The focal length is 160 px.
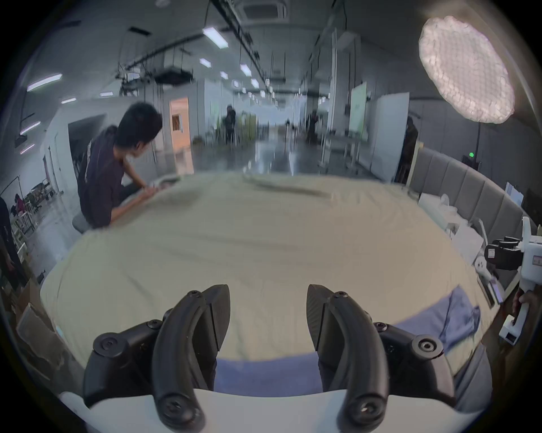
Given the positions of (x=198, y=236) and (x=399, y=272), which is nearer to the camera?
(x=399, y=272)

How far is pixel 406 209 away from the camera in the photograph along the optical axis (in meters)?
0.64

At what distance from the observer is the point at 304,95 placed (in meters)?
5.35

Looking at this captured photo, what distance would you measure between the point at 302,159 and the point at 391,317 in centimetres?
390.6

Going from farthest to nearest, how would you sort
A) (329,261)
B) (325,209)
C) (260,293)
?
1. (325,209)
2. (329,261)
3. (260,293)

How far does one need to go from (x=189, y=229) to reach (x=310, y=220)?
1.349 ft

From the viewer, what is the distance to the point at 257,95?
5.54 m

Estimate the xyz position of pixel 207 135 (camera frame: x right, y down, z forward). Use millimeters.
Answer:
(-2697, -3459, 5893)

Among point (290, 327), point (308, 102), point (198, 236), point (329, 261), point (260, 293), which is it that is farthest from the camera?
point (308, 102)

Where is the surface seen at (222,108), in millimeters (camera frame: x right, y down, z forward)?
(-2042, -4611, 5599)

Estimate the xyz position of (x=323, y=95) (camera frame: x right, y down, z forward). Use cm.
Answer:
(217.0, -508.7, 521.7)

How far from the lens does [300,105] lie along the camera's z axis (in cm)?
556.9

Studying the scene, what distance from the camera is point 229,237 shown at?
1.501 feet

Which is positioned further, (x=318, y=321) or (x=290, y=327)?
(x=290, y=327)

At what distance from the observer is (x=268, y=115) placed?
231.48 inches

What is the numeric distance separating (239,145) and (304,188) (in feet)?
18.60

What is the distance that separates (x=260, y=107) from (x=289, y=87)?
1532 mm

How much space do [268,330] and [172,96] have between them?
8489mm

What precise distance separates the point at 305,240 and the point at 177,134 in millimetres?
7639

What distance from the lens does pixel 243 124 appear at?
552.9 cm

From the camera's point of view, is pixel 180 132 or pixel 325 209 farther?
pixel 180 132

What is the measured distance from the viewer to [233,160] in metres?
3.83

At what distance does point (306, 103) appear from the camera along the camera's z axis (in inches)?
216.52
